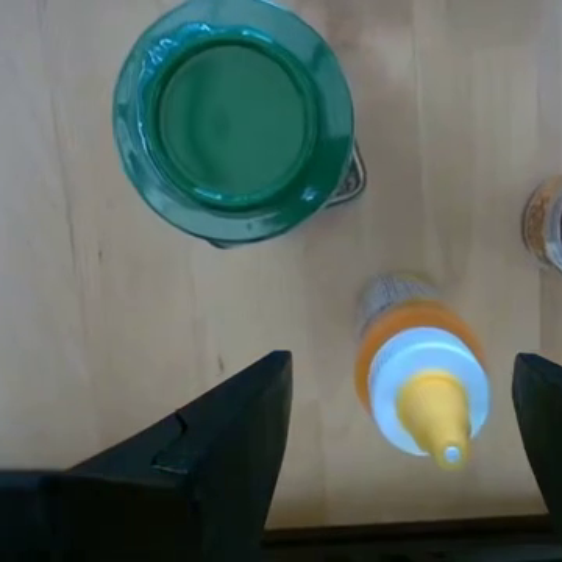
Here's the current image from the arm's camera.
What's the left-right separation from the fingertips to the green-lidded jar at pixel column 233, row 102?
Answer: 32 mm to the left
